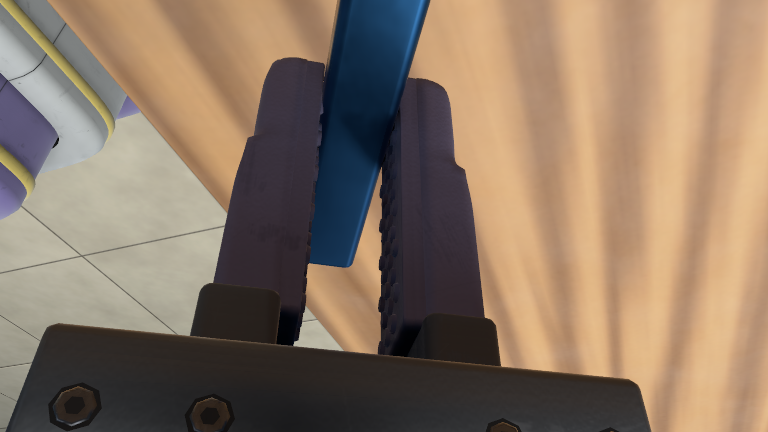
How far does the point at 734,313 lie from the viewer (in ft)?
1.338

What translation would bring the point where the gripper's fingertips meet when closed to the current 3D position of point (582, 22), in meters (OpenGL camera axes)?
(0.084, 0.053, -0.122)

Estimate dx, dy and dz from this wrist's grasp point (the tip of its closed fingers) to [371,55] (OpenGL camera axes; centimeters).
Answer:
(0.4, 0.3, 2.3)

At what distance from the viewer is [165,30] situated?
0.262 metres

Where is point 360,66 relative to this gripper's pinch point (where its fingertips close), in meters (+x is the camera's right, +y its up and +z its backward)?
(0.002, 0.002, 0.021)

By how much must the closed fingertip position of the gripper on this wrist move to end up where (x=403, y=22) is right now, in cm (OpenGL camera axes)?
(0.9, 0.7, 2.8)

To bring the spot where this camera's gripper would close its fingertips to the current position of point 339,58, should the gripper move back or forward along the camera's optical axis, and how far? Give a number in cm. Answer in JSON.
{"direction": "back", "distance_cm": 2.2}

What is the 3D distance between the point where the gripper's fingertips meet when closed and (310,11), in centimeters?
13.8

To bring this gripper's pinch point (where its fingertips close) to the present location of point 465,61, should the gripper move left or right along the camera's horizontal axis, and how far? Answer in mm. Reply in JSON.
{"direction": "right", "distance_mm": 40}

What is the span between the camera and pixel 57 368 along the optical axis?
64 mm

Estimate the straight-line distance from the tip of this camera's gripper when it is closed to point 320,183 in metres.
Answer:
0.018

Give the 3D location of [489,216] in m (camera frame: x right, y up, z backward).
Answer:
(0.057, 0.000, -0.344)

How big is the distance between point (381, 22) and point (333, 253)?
0.209ft

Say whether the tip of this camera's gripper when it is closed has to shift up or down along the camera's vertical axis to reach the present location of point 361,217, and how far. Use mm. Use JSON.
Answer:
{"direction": "down", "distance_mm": 24}

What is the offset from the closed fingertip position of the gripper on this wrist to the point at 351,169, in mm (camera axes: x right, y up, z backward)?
(-1, -14, 2)

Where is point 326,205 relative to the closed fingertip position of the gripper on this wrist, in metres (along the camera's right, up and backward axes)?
(-0.006, -0.021, -0.007)

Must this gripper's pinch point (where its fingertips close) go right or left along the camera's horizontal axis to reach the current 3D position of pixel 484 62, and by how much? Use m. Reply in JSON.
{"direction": "right", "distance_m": 0.048}

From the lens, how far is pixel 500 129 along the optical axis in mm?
295
